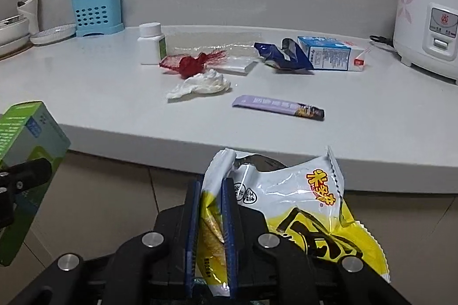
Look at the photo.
Query: how wide would u say the bottle is
[A] 0.192m [B] 0.389m [C] 0.047m [D] 0.095m
Result: [C]
